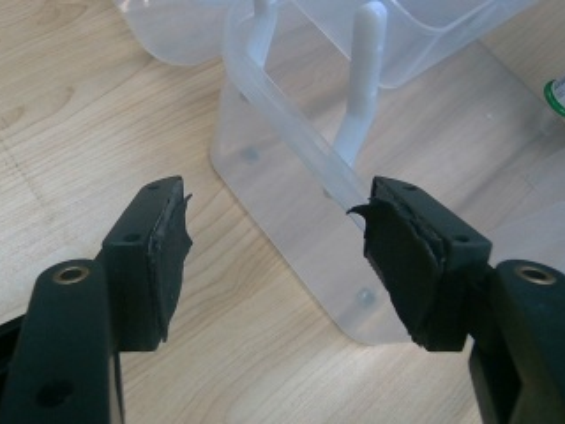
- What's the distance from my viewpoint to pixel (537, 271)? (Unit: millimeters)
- 75mm.
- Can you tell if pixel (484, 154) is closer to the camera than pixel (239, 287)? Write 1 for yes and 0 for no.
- 0
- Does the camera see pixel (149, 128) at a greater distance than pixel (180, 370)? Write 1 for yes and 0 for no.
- 1
